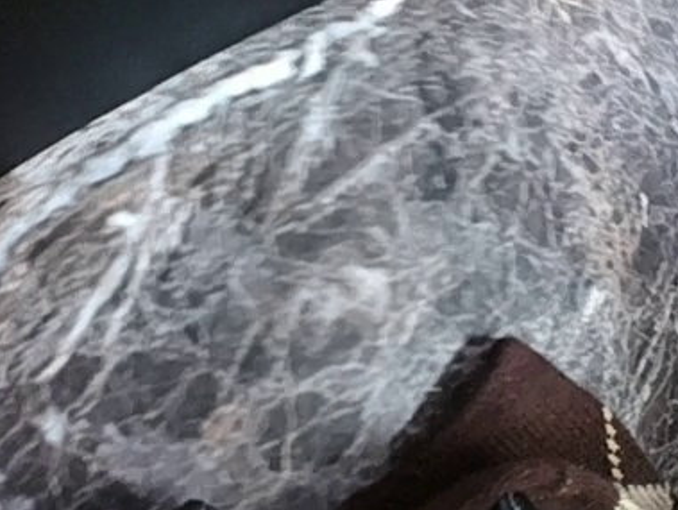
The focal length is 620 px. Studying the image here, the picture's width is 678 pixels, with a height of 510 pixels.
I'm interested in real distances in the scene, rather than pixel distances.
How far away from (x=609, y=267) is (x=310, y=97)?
7.6 cm

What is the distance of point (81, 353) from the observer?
4.01 inches

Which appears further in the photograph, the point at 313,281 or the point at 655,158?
the point at 655,158

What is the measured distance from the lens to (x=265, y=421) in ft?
0.352

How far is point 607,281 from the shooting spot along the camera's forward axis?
0.130m

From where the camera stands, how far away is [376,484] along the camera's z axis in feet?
0.359

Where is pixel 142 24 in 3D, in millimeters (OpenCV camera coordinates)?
(-32, -36, 90)

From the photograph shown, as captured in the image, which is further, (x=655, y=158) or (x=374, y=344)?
(x=655, y=158)

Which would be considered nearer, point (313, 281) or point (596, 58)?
point (313, 281)

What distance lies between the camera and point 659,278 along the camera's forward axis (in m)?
0.134

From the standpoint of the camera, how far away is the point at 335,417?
0.361ft

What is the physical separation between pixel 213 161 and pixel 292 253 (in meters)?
0.023

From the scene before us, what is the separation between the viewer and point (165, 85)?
0.378 ft

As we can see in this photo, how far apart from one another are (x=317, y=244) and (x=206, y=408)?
0.121ft

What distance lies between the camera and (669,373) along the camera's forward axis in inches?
5.10

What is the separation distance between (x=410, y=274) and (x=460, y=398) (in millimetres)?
26

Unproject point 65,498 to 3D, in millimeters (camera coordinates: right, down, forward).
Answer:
(-48, 44, 96)

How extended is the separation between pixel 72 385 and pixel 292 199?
0.176 feet

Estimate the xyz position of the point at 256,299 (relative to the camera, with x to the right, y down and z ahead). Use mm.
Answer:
(-15, 8, 111)

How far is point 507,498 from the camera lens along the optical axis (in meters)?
0.086
